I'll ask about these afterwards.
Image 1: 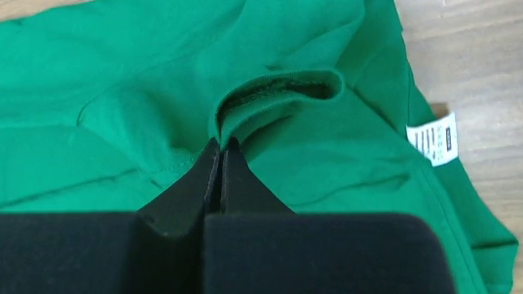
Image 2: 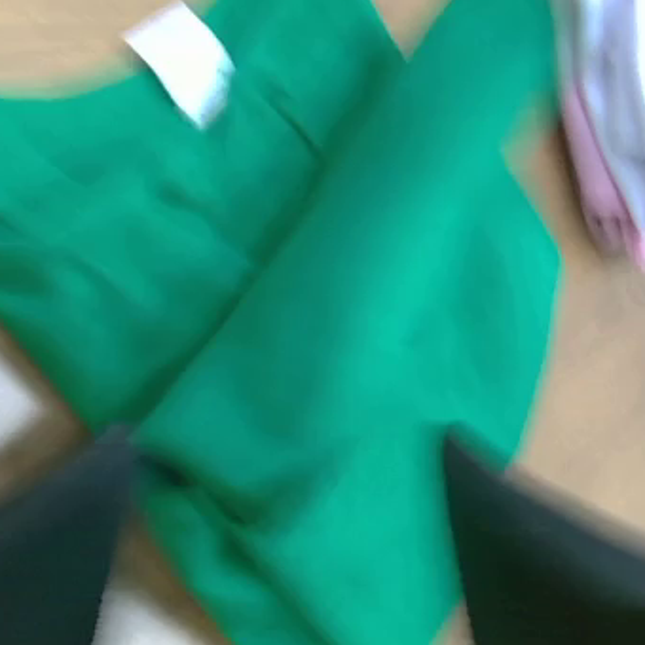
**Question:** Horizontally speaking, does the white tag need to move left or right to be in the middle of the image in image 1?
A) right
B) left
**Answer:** B) left

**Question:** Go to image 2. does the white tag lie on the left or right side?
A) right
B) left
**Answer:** B) left

